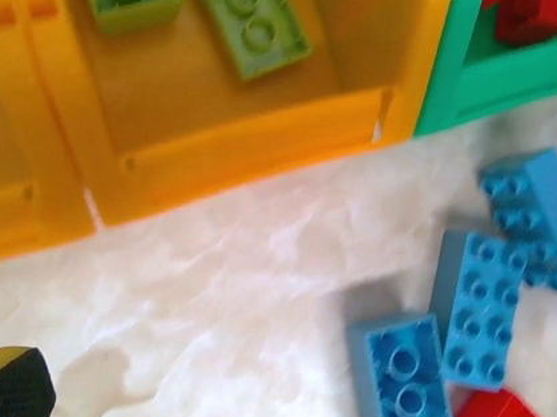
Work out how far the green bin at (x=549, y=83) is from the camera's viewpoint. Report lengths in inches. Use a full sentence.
From where the picture was taken, the green bin at (x=549, y=83) is about 8.6 in away.
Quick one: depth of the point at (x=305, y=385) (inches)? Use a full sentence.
The point at (x=305, y=385) appears at a camera distance of 8.7 in.
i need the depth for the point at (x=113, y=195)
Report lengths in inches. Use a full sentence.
The point at (x=113, y=195) sits 6.5 in from the camera.
